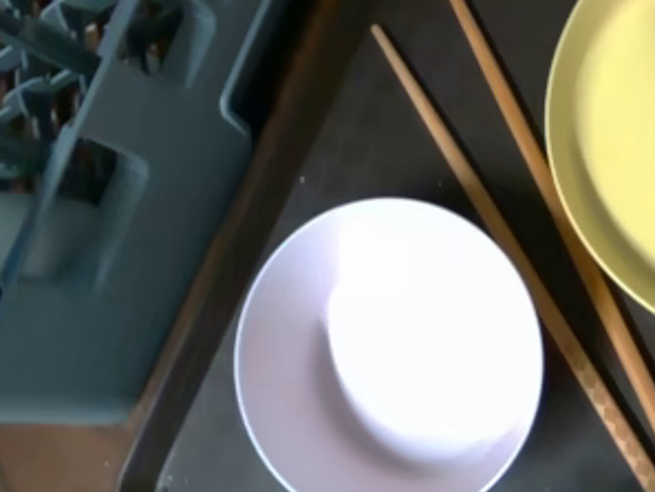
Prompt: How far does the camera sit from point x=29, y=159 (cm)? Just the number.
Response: 40

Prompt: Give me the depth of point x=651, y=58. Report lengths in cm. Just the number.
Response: 28

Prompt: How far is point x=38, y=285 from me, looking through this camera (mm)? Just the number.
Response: 288

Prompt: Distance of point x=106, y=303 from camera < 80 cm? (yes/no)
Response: Yes.

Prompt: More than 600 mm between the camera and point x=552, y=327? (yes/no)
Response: No.

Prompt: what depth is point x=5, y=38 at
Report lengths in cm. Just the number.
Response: 43

